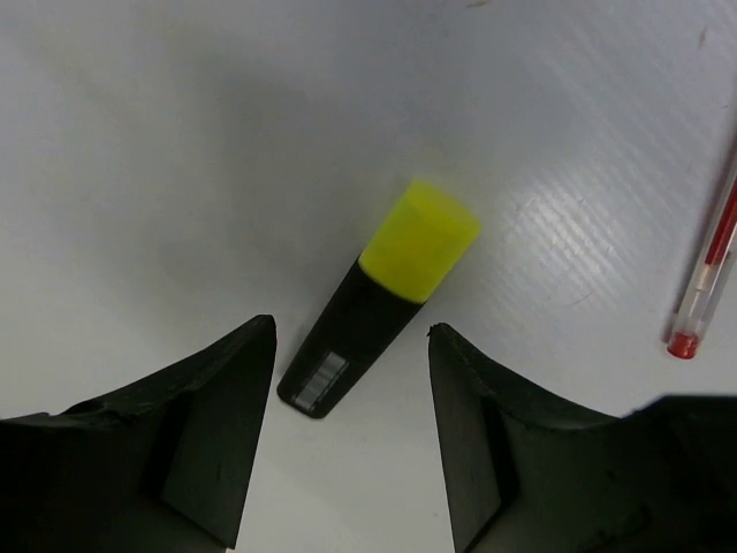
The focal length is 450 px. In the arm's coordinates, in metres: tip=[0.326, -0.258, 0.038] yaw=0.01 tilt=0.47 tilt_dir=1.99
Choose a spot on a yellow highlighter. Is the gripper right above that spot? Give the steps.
Yellow highlighter: pixel (386, 289)
Spot straight below the gripper: (355, 319)
Error right in the picture ≈ 0.010 m
Error up in the picture ≈ 0.012 m
Picture right, in the arm's axes = (cos(yaw), sin(yaw)) = (cos(0.01), sin(0.01)) = (1.000, 0.010)
Picture up, in the arm's axes = (-sin(yaw), cos(yaw)) = (-0.010, 1.000)
Move = error right · picture right + error up · picture up = 0.010 · (1.000, 0.010) + 0.012 · (-0.010, 1.000) = (0.010, 0.012) m
Target = tip + move = (0.326, -0.258) + (0.010, 0.012) = (0.336, -0.246) m
Length of the move = √(0.010² + 0.012²) = 0.016 m
Lined up (within 0.02 m)? 0.016 < 0.02, so yes
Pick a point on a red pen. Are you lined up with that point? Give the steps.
Red pen: pixel (703, 289)
Spot straight below the gripper: (355, 319)
Error right in the picture ≈ 0.111 m
Error up in the picture ≈ 0.015 m
Picture right, in the arm's axes = (cos(yaw), sin(yaw)) = (cos(0.01), sin(0.01)) = (1.000, 0.010)
Picture up, in the arm's axes = (-sin(yaw), cos(yaw)) = (-0.010, 1.000)
Move = error right · picture right + error up · picture up = 0.111 · (1.000, 0.010) + 0.015 · (-0.010, 1.000) = (0.111, 0.016) m
Target = tip + move = (0.326, -0.258) + (0.111, 0.016) = (0.437, -0.242) m
Length of the move = √(0.111² + 0.016²) = 0.112 m
Lined up (within 0.02 m)? 0.112 ≥ 0.02, so no
